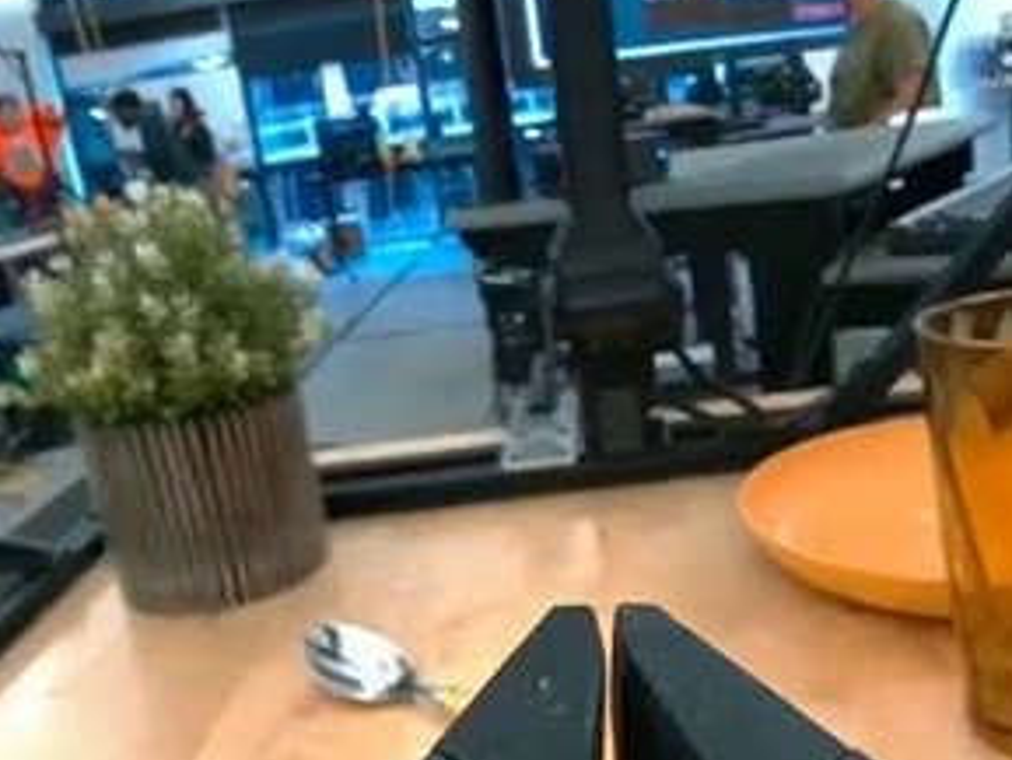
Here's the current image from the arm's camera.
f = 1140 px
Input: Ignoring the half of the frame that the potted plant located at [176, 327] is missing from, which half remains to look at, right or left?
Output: left
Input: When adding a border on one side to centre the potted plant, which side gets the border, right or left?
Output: left
